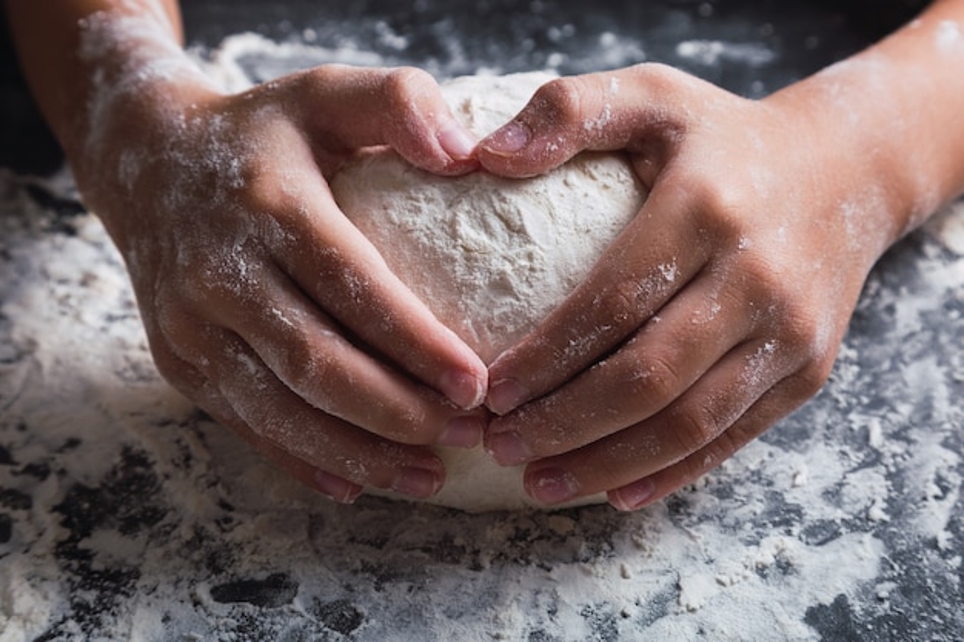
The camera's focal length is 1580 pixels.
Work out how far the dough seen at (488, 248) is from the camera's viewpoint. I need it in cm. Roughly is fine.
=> The dough seen at (488, 248) sits about 45 cm away.
